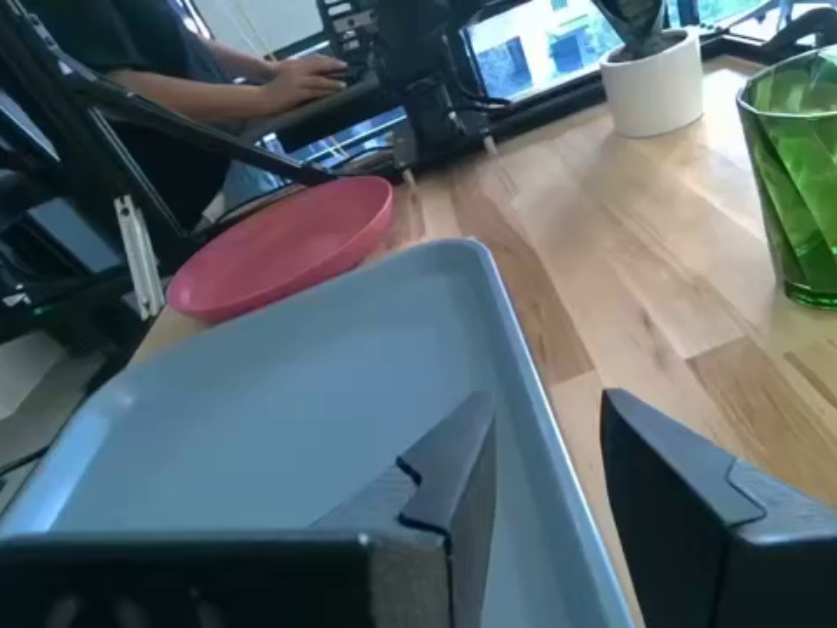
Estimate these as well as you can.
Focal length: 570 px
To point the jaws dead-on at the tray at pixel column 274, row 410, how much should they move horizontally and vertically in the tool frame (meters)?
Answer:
0.170 meters to the left, 0.147 meters down
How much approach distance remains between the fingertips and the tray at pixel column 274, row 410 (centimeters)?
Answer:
~25.3 centimeters
